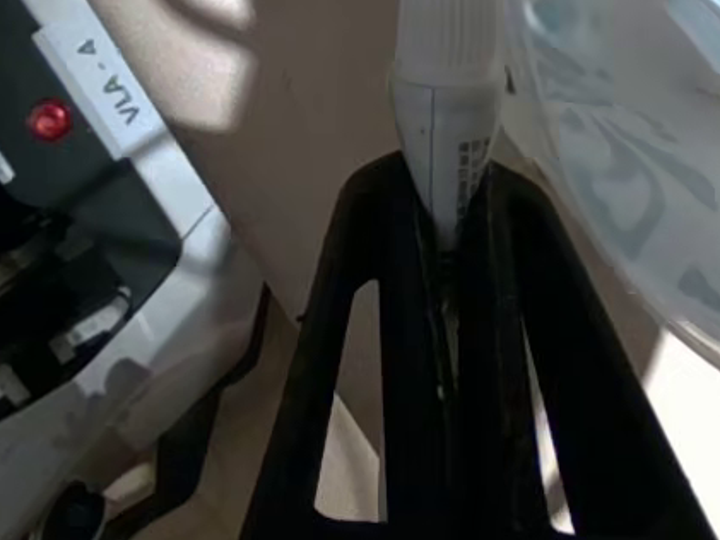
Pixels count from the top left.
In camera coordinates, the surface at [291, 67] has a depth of 24cm.
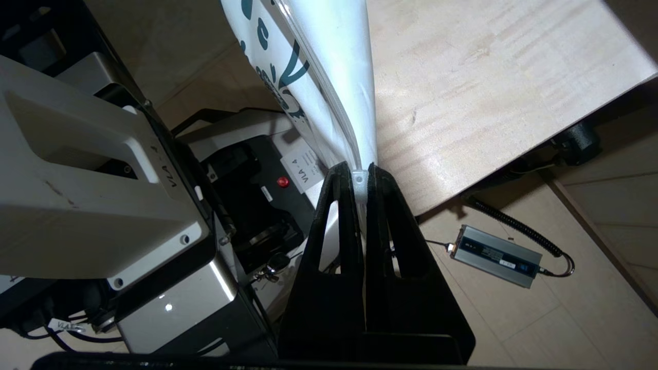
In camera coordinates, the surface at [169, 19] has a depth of 126cm.
